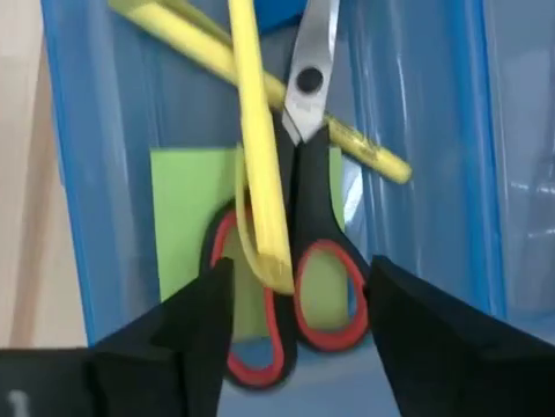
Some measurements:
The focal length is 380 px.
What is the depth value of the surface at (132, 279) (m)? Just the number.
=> 0.148
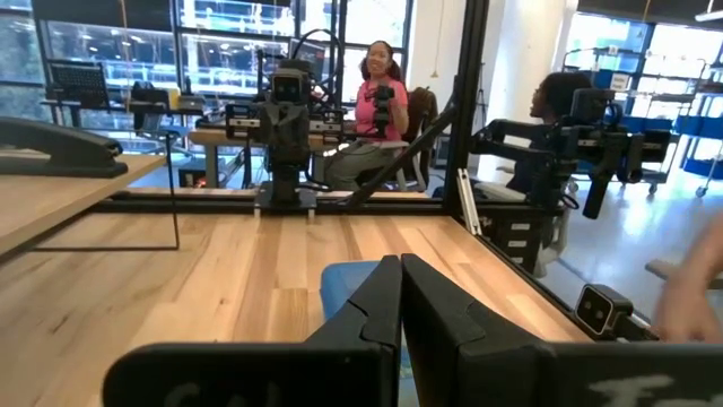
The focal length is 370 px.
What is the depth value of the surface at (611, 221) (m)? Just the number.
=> 3.803
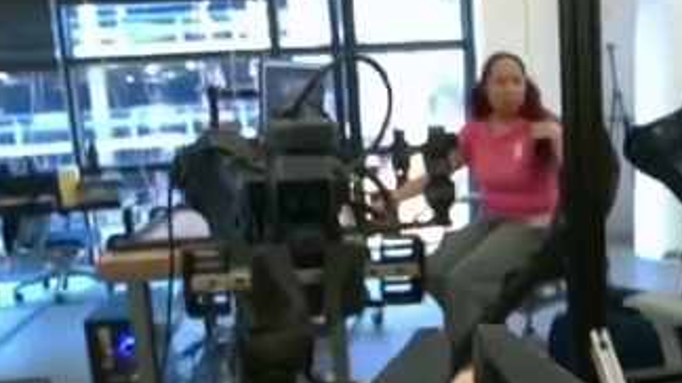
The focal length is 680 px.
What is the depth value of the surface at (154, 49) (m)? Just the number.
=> 4.187
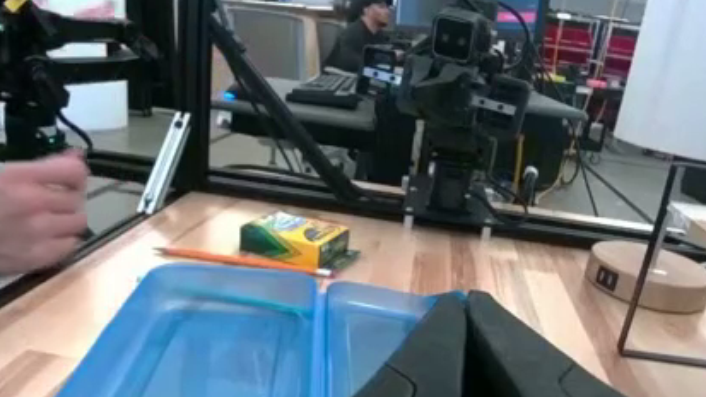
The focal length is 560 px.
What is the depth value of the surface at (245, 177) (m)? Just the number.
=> 0.892
